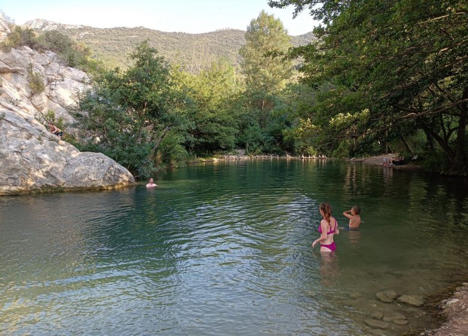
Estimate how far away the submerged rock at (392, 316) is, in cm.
567.6
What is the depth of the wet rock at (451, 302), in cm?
591.0
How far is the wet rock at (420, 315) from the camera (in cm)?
571.1
